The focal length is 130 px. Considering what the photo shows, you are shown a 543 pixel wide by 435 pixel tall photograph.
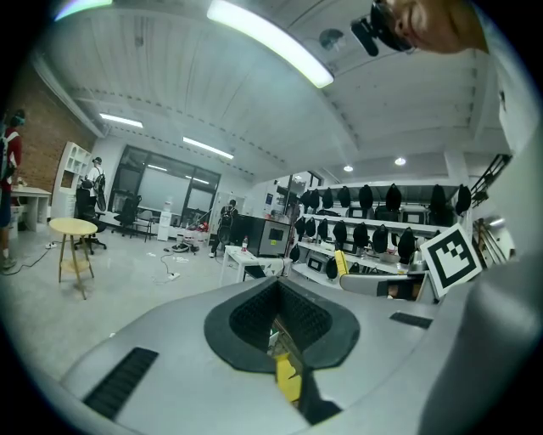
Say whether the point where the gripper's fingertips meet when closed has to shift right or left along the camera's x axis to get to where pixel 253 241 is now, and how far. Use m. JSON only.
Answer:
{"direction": "left", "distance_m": 0.263}

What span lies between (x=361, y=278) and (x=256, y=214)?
4799 millimetres

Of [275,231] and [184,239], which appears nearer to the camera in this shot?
[275,231]

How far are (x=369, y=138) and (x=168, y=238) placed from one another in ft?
17.395

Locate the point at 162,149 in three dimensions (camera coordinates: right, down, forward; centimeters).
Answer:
(-336.7, -202.0, 290.0)

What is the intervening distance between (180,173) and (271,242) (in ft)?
12.843

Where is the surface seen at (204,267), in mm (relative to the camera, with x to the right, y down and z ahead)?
(-1383, 1010, 2270)

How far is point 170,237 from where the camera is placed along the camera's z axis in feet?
10.593

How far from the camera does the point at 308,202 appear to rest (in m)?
1.723

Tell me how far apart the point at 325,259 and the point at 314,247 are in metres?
0.273

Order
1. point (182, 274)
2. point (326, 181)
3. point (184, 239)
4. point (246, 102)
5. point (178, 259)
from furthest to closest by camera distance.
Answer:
point (326, 181) → point (184, 239) → point (178, 259) → point (182, 274) → point (246, 102)

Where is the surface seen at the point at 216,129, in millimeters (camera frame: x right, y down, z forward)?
(-1156, -1771, 2191)

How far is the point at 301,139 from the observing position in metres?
2.149

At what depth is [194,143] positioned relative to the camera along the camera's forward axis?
220.3 centimetres

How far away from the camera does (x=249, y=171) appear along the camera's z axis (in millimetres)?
4220

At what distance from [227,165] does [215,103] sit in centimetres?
263.0

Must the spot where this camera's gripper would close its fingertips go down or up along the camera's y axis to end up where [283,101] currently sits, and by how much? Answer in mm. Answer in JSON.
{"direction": "up", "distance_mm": 1631}

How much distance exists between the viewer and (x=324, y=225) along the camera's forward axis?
4.827ft

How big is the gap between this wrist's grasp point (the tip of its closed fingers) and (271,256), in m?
1.525

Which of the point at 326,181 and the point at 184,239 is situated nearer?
the point at 184,239

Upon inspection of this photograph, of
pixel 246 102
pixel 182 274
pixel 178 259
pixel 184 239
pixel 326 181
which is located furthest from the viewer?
pixel 326 181

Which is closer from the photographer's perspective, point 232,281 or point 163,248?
point 232,281

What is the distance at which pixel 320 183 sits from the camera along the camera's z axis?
7.705m

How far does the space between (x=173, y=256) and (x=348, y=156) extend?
4144mm

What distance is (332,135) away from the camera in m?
1.808

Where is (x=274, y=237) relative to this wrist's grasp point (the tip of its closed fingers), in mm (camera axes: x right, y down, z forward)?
(3, 203, 1438)

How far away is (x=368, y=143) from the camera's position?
1670 mm
